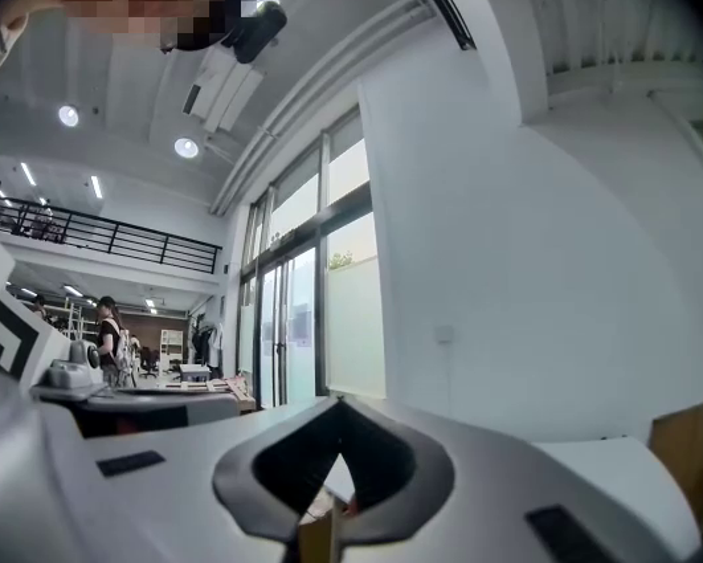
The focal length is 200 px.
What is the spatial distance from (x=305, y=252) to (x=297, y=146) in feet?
7.132

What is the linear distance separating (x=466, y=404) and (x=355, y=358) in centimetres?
104.5

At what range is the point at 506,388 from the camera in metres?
0.701

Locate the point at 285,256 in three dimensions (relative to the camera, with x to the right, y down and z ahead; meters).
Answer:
(-0.947, -0.367, 2.778)

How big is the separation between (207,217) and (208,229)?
37.8 cm

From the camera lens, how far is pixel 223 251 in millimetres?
4540

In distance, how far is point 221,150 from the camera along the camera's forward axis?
3.457 meters

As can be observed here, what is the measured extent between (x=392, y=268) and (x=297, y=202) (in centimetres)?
247.2

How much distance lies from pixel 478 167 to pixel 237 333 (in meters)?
4.331

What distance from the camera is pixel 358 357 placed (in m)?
1.677

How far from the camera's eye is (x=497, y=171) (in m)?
0.916

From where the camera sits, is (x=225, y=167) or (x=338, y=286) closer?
(x=338, y=286)

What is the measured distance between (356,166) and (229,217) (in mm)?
4272

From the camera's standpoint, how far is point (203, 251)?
4.357 m

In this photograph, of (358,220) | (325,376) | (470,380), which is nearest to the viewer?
(470,380)

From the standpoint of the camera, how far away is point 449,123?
116.1 cm

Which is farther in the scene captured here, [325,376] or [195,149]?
[195,149]

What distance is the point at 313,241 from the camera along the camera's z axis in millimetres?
2419

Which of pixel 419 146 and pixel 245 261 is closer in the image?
pixel 419 146

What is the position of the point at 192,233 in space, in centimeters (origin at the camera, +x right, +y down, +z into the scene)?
(-405.4, -127.6, 425.0)

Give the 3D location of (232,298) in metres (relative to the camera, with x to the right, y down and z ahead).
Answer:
(-2.419, 0.333, 3.677)

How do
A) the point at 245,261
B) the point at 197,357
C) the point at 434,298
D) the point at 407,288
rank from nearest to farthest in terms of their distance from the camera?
the point at 434,298 < the point at 407,288 < the point at 197,357 < the point at 245,261

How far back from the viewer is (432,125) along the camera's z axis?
1.260 m
